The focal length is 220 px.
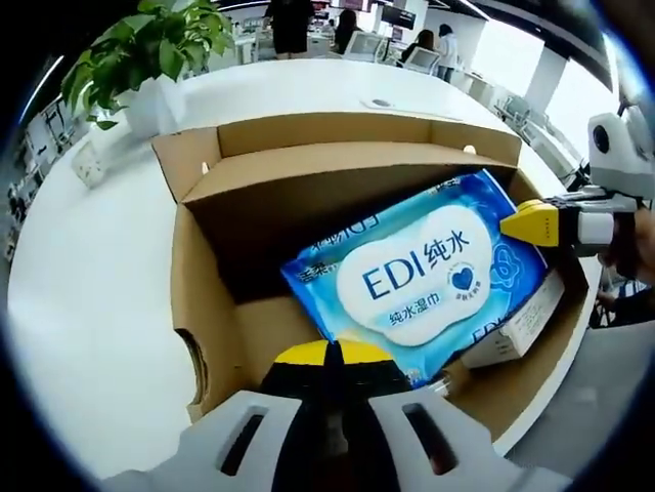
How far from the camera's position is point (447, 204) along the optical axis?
0.133m

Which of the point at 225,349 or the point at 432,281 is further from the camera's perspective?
the point at 432,281

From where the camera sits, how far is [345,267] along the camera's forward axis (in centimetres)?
13.2

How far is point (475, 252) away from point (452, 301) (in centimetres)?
3.6

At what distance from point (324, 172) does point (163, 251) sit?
18.3cm

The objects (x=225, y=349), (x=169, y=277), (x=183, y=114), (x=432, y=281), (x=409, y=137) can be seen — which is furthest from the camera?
(x=183, y=114)

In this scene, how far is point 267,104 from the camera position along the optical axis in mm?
343

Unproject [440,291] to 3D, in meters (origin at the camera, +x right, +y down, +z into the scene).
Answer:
(0.064, 0.029, 0.119)

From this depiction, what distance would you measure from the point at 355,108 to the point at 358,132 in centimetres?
16.6

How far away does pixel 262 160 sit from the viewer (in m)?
0.155

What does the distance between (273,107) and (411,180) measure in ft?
1.117

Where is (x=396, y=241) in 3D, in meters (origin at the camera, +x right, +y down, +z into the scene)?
(0.038, -0.002, 0.130)

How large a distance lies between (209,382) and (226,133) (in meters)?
0.229

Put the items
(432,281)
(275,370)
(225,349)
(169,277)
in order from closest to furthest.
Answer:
(275,370), (225,349), (432,281), (169,277)

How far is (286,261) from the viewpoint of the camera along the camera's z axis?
0.141 metres

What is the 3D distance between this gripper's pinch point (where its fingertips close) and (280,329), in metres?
0.044

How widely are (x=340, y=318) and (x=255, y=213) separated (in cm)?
7.7

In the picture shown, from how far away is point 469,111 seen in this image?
1.721ft

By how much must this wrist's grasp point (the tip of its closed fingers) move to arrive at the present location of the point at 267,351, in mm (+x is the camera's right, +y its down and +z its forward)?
(-46, 26, 11)

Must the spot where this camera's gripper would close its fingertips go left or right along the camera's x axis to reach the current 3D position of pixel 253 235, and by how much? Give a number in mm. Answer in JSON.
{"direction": "left", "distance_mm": 44}

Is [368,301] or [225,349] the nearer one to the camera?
[225,349]

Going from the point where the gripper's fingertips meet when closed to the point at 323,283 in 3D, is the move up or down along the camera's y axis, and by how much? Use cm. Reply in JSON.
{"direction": "up", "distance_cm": 2.6}

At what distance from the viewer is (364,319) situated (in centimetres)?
12.1

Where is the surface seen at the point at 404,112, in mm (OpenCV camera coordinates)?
(149, -281, 383)

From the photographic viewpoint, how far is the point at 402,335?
4.62 inches

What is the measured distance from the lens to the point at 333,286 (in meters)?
0.130
